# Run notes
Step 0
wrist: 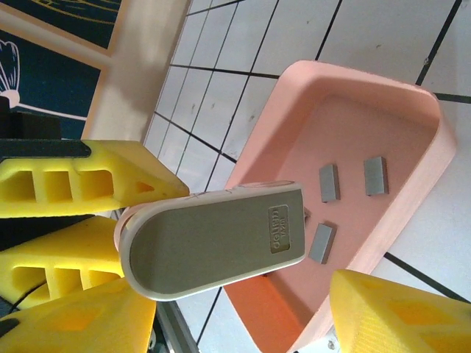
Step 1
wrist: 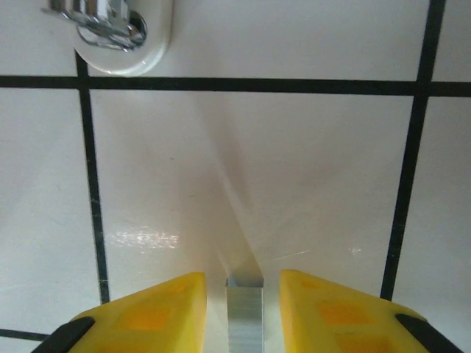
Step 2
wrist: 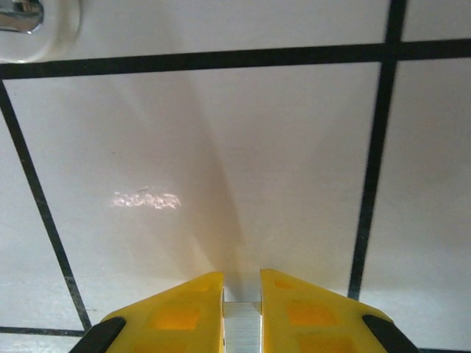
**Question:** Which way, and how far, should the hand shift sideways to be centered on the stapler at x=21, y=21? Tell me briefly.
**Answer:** Best guess: 4.6 cm to the left.

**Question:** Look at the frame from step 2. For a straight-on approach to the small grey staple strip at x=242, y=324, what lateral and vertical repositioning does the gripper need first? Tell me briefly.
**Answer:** 0.0 cm to the right and 1.9 cm down.

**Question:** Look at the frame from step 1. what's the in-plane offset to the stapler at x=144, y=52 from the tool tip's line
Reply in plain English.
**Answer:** 2.6 cm to the left and 6.8 cm up to line up with the stapler at x=144, y=52.

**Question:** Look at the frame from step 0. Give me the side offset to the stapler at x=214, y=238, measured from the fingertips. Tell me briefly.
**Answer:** 0.8 cm to the left, more or less.

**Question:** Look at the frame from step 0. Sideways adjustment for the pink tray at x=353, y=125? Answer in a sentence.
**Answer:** It comes to 8.5 cm to the right.

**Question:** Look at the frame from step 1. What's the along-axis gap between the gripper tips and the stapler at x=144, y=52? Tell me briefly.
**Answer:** 1.6 cm along the approach axis.

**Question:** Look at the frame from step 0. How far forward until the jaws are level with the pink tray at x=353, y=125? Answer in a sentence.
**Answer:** That'd be 14.3 cm.

